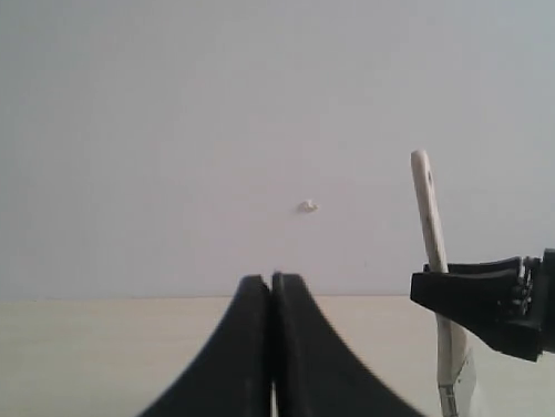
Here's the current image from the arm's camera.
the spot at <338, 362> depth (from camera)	8.3 cm
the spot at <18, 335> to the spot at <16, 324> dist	3.0 cm
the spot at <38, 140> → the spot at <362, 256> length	44.3 cm
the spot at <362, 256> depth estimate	75.2 cm
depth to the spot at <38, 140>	65.3 cm
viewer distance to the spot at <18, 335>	63.2 cm
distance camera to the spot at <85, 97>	64.3 cm
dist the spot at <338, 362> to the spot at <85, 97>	62.8 cm
